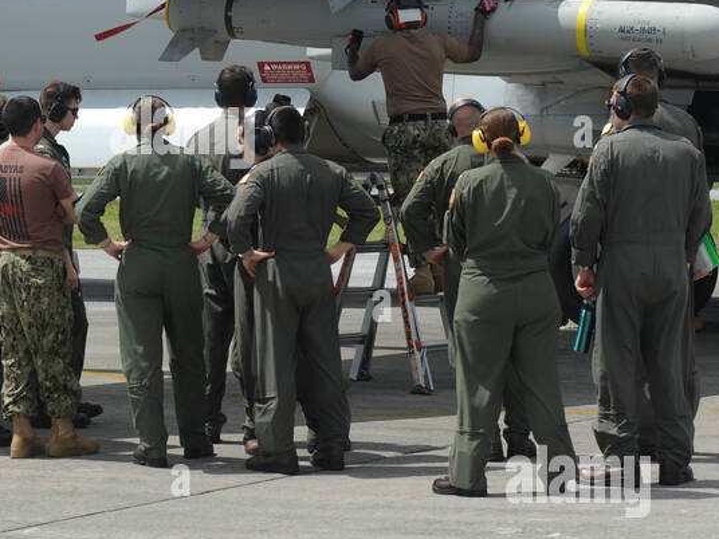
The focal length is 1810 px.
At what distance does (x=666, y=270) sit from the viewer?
887 cm

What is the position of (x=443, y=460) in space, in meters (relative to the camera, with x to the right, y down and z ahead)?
(0.44, 1.01, 9.65)

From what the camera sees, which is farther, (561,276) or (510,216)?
(561,276)

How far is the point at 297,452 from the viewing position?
31.7 feet

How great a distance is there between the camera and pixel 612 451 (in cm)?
889

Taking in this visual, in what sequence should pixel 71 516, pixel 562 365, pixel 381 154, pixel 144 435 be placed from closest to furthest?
pixel 71 516, pixel 144 435, pixel 562 365, pixel 381 154

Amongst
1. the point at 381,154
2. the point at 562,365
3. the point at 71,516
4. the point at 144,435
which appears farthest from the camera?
the point at 381,154

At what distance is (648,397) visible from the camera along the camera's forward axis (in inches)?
359

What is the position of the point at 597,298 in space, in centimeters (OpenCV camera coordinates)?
(116, 14, 904)

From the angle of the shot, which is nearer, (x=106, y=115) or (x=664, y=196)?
(x=664, y=196)

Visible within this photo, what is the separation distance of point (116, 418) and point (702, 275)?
388cm

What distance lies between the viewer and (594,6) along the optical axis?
12.4 metres

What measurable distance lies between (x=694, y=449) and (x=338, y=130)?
6.58 meters

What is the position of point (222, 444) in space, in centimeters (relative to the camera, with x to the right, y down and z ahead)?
(-78, 100, 1031)

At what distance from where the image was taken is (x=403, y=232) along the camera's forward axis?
33.5 ft

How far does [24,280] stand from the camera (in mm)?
9469

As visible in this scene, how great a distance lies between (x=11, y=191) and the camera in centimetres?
947

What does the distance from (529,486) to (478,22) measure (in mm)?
4706

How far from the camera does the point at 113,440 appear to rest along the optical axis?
33.9ft

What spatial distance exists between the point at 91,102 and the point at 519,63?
5098 millimetres

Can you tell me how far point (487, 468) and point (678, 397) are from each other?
3.29 feet

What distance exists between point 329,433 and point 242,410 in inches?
83.0

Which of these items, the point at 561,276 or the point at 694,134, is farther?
the point at 561,276
